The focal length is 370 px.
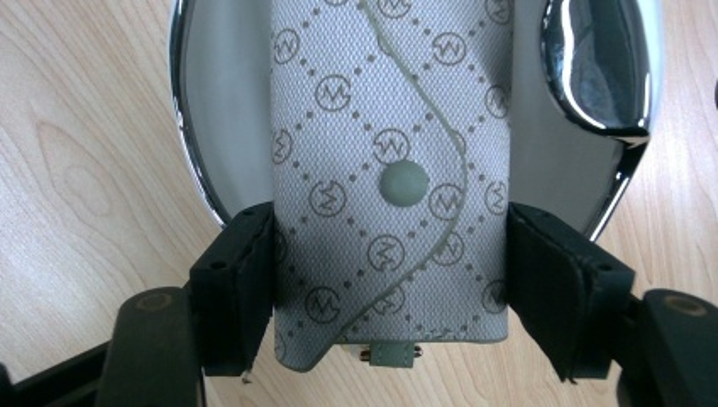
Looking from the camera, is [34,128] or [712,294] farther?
[712,294]

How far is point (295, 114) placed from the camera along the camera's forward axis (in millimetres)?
82

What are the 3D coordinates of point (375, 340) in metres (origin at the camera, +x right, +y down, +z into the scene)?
(0.004, 0.032, 0.086)

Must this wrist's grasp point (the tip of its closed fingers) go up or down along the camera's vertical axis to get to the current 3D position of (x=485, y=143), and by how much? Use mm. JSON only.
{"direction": "up", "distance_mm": 20}

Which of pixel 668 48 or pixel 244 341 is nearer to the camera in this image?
pixel 244 341

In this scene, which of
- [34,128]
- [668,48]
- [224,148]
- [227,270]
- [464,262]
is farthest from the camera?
[668,48]

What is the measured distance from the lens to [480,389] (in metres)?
0.249

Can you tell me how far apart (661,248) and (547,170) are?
0.738 feet

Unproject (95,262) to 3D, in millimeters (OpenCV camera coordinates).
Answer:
(-121, 27, 168)

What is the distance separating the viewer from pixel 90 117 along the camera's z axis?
154mm

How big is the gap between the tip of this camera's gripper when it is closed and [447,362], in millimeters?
164

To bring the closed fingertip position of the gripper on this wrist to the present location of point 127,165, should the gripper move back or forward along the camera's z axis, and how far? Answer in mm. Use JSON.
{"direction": "forward", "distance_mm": 50}

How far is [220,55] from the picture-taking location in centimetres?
10.3

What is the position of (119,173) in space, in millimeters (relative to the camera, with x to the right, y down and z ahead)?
(-106, -13, 162)

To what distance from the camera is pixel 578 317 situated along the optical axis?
67 millimetres

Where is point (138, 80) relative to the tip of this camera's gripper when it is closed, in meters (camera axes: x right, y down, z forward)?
(-0.103, -0.059, 0.043)

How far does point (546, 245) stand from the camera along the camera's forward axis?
0.075m

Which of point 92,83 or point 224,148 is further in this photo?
point 92,83

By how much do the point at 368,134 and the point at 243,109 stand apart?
0.180 ft

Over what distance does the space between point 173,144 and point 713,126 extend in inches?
13.38

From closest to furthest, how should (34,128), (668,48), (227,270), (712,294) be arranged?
(227,270) → (34,128) → (668,48) → (712,294)

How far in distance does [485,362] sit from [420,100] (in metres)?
0.219

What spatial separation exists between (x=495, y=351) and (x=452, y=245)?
197 mm

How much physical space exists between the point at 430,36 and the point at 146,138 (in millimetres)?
136

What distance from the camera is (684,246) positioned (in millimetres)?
272

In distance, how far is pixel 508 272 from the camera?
0.088 meters

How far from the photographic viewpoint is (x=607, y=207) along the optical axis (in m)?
0.101
